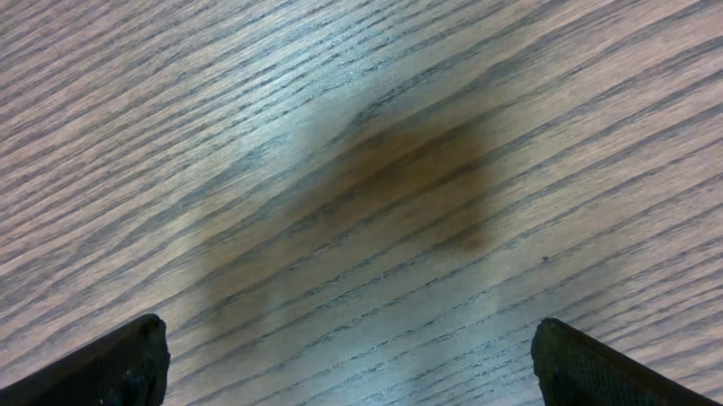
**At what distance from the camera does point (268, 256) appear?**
About 126 mm.

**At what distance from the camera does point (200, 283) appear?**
About 129 mm.

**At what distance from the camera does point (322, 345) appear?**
About 132 mm.

